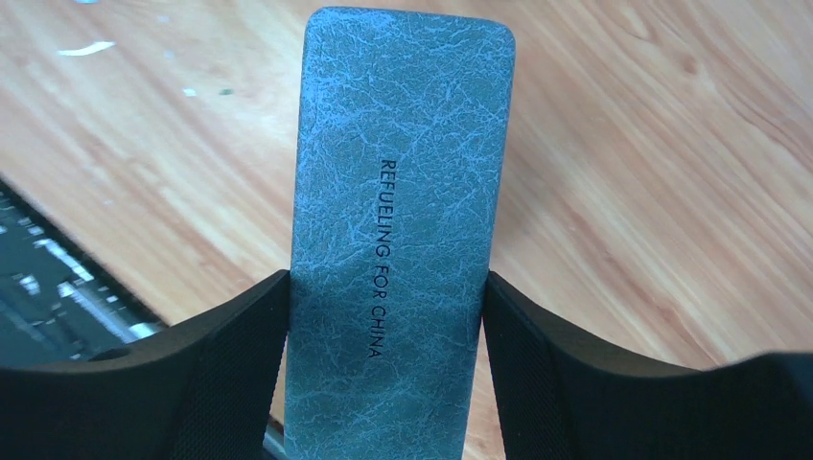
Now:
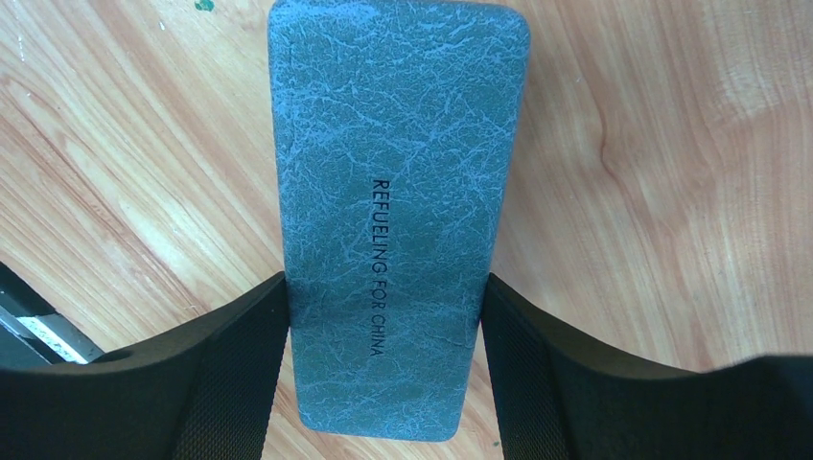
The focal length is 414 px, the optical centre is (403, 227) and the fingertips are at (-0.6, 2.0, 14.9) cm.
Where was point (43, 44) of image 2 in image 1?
[151, 136]
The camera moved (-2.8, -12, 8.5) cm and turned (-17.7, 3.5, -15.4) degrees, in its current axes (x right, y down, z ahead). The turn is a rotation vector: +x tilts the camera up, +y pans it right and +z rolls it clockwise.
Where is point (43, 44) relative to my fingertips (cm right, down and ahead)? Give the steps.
Same point in image 1: (151, 136)
Lens distortion: small
Without the rotation = (151, 136) rotated by (17.7, -3.5, 15.4) degrees = (130, -105)
Shift in y = -105 - 44 = -149 px
Pixels from centre = -105 - 227 = -332 px
Depth = (focal length × move down - pixels from centre × move ahead) / shift = (414 × (-12) - (-332) × 8.5) / (-149) = (-4968 - (-2822)) / (-149) = -2146 / (-149) = 14.4 cm
Right of the camera = (x - centre x) × depth / focal length = (43 - 403) × 14.4 / 414 = -12.5 cm
Down from the camera = (y - centre y) × depth / focal length = (44 - 227) × 14.4 / 414 = -6.4 cm
From the fingertips = (right, down, depth) - fingertips = (-12.5, -6.4, 14.4) - (-0.6, 2.0, 14.9) = (-11.9, -8.4, -0.5) cm
Would closing now pinch that exact spot? no
